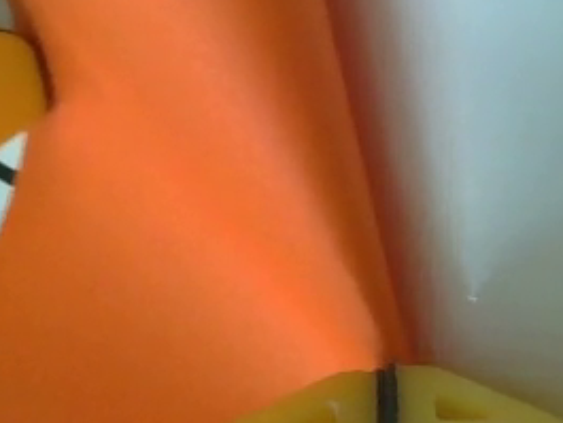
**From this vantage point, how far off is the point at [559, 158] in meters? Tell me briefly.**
About 0.082 m from the camera.

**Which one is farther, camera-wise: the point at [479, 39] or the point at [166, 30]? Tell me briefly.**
I think the point at [166, 30].

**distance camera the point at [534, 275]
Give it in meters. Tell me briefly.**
About 0.088 m from the camera.

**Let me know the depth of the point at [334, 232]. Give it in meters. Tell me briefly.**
0.097 m from the camera.

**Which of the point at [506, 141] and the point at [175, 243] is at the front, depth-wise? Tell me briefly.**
Looks like the point at [506, 141].

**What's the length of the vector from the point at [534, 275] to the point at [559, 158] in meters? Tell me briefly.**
0.013 m

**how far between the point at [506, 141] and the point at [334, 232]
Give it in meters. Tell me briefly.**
Somewhere around 0.023 m.

